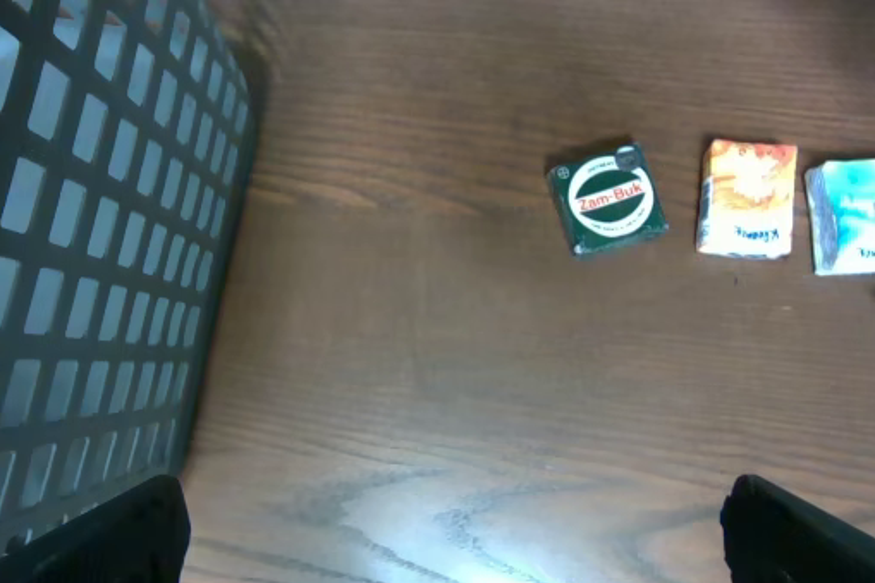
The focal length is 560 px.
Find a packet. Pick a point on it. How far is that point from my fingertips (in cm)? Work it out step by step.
Where the fingertips would meet: at (443, 508), depth ≈ 9.5 cm
Packet: at (745, 224), depth ≈ 36.2 cm
Forward = object depth − fingertip depth = 36.2 − 9.5 = 26.7 cm
Right of the fingertips ≈ 19.4 cm
Down from the fingertips ≈ -9.0 cm
Straight-line distance = √(forward² + right² + down²) = √(26.7² + 19.4² + (-9.0)²) = 34.2 cm
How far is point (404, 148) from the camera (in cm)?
41.2
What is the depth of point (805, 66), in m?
0.400
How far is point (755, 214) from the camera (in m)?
0.362
